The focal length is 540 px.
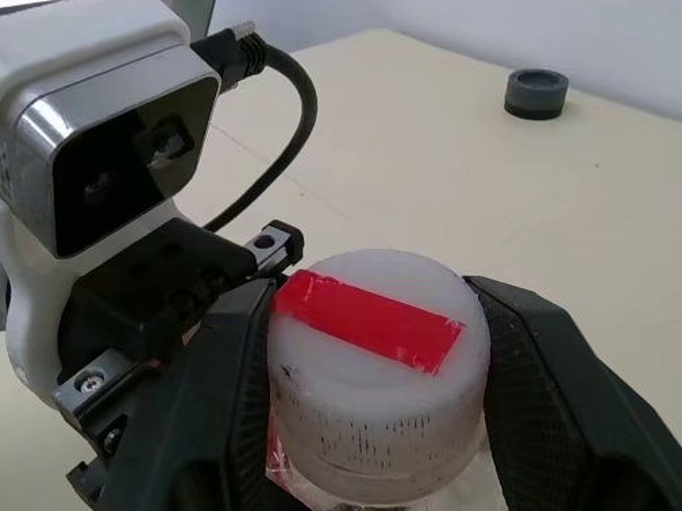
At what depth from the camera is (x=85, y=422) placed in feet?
0.389

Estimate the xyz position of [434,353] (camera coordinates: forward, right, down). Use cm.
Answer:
(8.2, 1.4, 1.5)

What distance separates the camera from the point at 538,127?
580 mm

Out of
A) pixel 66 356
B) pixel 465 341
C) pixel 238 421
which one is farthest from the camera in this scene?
pixel 66 356

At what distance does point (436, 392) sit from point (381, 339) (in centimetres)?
1.1

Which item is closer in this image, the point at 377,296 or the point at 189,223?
the point at 377,296

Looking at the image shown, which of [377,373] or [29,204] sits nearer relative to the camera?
[377,373]

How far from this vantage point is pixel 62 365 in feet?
0.491

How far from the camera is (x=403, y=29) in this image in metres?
0.817

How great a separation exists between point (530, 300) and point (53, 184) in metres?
0.085

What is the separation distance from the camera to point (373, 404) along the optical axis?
7.9 centimetres

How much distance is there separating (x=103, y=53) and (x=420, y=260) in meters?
0.072

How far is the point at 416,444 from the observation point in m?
0.082

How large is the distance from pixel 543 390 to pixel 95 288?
0.373 ft

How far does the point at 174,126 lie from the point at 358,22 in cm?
83.6

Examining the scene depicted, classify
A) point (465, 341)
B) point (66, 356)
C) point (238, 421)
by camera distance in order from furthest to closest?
point (66, 356) > point (465, 341) > point (238, 421)

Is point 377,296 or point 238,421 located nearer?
point 238,421

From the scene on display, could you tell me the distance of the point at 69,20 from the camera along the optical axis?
0.100 m

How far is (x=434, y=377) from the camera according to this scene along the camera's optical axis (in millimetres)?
80

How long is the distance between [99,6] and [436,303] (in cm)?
8.8

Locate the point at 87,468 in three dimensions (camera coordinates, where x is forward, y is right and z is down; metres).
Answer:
(0.132, -0.063, 0.053)

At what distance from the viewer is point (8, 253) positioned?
0.125 metres

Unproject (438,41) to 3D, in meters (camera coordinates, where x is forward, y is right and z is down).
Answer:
(0.783, 0.141, -0.313)
